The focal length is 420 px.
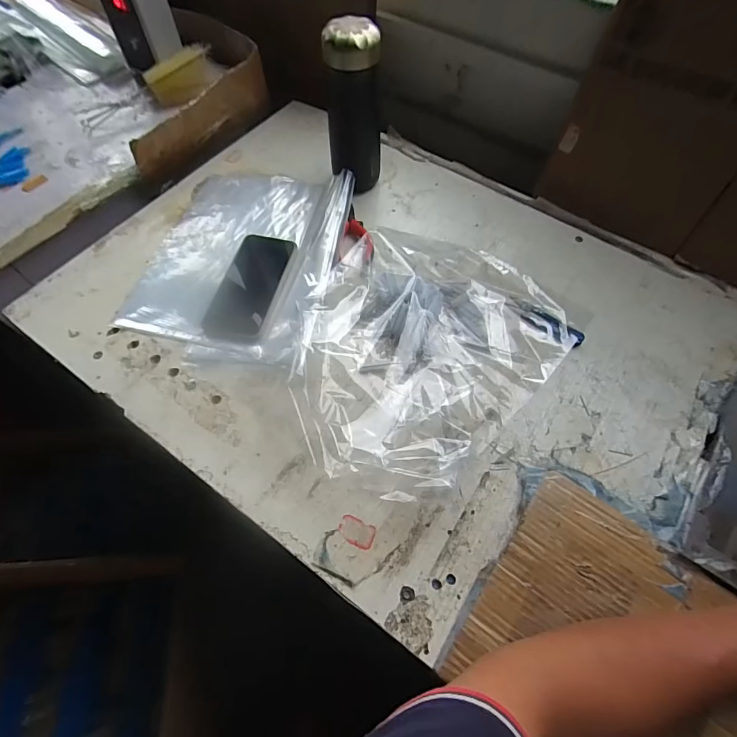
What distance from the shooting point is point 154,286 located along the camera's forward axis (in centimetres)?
56.7

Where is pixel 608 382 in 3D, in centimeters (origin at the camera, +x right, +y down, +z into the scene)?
(28.6, 1.6, 49.8)

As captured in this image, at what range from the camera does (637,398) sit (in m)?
0.487

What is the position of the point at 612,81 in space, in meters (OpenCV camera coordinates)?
(0.328, -0.385, 0.561)

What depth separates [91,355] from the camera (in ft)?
1.682

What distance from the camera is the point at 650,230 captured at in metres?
0.601

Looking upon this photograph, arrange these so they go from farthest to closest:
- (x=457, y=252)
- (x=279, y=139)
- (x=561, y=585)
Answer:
(x=279, y=139) > (x=457, y=252) > (x=561, y=585)

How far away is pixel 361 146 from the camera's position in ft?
1.972

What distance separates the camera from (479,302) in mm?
529

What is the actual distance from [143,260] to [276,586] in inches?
22.39

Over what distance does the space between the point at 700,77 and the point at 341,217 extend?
0.464m

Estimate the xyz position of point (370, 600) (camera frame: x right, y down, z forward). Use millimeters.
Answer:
(1, 214, 386)

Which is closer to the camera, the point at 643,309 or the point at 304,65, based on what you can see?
the point at 643,309

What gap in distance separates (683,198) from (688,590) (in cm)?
47.9

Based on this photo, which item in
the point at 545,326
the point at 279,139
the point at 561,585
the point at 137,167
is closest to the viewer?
the point at 561,585

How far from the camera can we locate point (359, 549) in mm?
407

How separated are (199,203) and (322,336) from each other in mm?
333

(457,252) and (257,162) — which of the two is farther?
(257,162)

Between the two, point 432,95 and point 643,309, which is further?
point 432,95

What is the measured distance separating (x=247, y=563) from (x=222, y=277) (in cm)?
48.5

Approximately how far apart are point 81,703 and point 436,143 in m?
1.222

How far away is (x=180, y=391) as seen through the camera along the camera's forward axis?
0.488 metres

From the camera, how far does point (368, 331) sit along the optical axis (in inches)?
20.03
